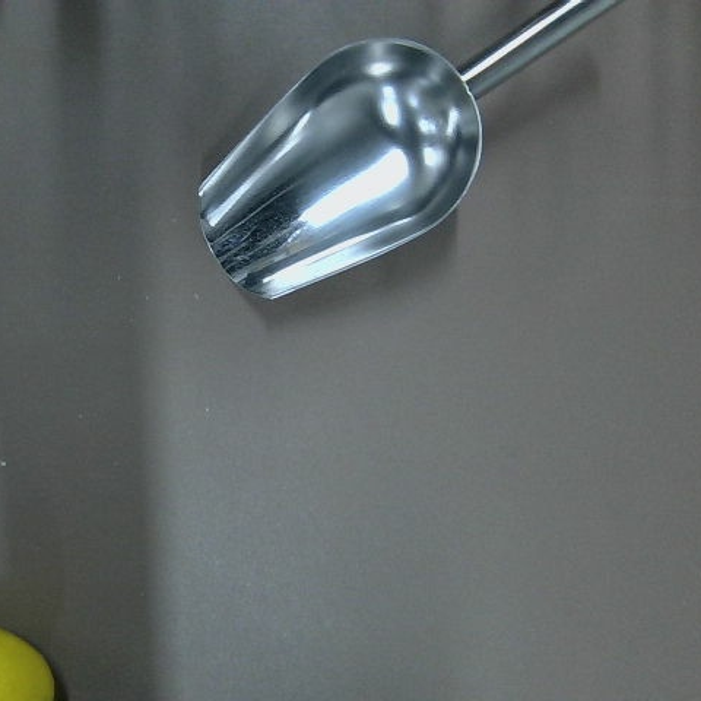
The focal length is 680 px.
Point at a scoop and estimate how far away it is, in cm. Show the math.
Position in the image: (348, 167)
Edge pixels: (337, 51), (471, 184)
Span in the image = √((471 − 337)² + (184 − 51)²) = 189 px
True span ≈ 9.2 cm
Distance from the camera = focal length × true span ÷ span in the image = 680 × 9.2 ÷ 189 = 33.1 cm
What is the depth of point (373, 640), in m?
0.38
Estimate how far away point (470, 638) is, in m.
0.38
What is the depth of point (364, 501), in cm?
37.8
